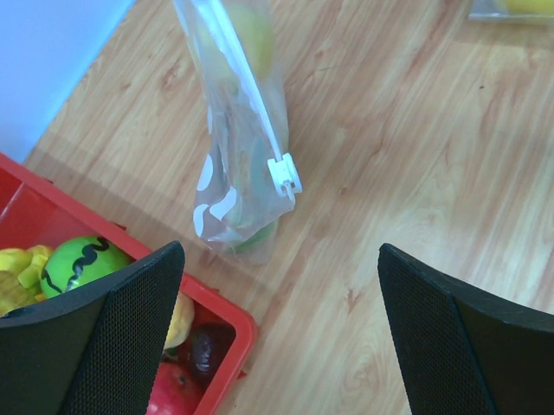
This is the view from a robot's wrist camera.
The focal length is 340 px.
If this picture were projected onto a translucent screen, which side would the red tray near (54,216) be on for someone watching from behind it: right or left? Right.
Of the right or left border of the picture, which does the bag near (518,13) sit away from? Left.
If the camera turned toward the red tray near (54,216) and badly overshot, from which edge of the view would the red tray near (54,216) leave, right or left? Right.
